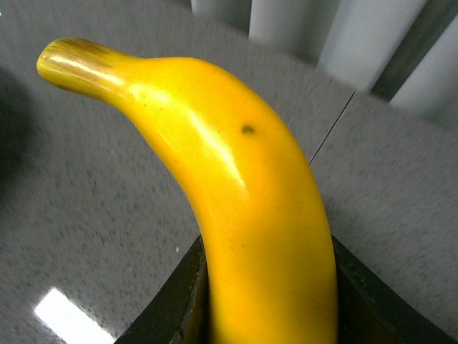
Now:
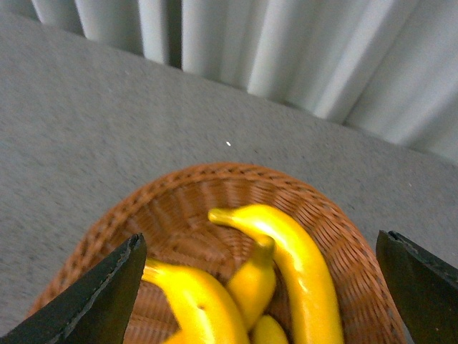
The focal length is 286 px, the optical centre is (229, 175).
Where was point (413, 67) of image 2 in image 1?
out of view
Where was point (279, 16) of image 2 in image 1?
out of view
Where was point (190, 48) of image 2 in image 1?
[424, 74]
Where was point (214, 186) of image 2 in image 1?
out of view
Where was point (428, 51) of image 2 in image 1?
out of view
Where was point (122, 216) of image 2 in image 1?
out of view
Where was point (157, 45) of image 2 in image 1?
[360, 62]
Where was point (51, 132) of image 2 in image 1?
hidden
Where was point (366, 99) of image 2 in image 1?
out of view
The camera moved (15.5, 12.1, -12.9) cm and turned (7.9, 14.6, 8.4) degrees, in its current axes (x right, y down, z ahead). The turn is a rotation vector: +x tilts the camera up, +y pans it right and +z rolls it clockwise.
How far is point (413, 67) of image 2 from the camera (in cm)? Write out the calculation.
In image 1: out of view, so can't triangulate
Depth ≈ 38.3 cm
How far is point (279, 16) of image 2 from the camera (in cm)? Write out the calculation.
In image 1: out of view, so can't triangulate
Depth ≈ 35.7 cm
